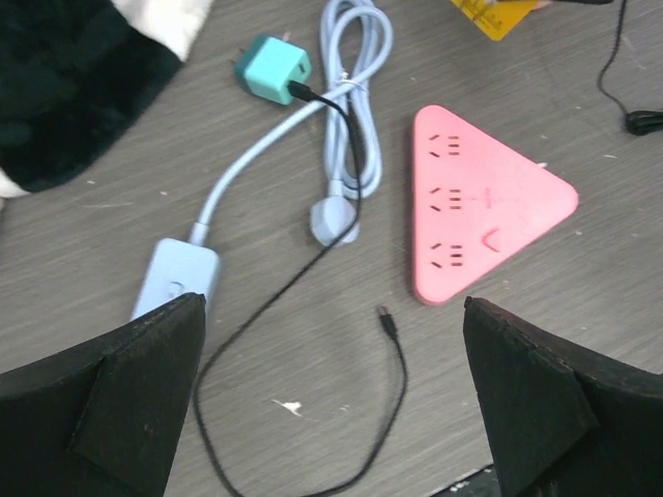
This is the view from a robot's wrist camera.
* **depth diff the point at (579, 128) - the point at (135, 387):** 11.0 in
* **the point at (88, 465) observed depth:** 3.2 in
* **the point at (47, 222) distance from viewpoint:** 13.3 in
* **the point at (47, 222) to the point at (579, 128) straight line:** 17.2 in
